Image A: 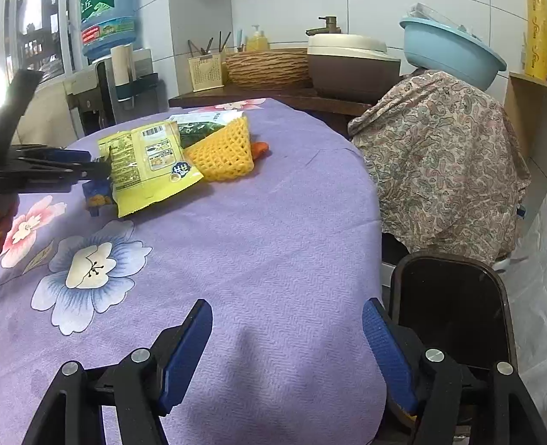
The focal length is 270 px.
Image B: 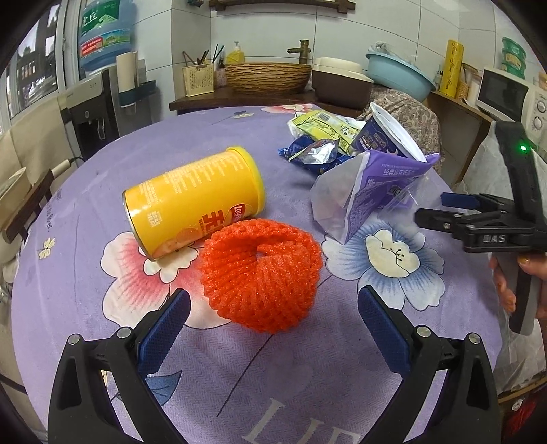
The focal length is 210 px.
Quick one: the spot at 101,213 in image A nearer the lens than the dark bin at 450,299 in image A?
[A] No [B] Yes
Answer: B
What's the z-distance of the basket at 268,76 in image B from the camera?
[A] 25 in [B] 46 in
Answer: A
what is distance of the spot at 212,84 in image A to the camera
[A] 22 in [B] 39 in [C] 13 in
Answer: B
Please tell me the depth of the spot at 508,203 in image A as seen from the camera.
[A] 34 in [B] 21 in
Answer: B
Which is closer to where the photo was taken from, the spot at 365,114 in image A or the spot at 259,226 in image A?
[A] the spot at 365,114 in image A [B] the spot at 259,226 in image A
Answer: B
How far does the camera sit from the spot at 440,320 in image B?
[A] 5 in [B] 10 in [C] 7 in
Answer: A
